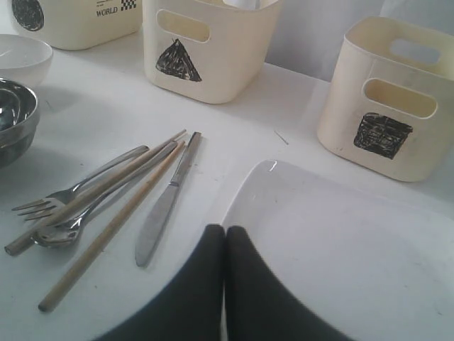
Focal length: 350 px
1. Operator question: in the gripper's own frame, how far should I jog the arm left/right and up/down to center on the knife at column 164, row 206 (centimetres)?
Left 6.2 centimetres; down 10.5 centimetres.
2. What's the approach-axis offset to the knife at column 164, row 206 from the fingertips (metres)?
0.224 metres.
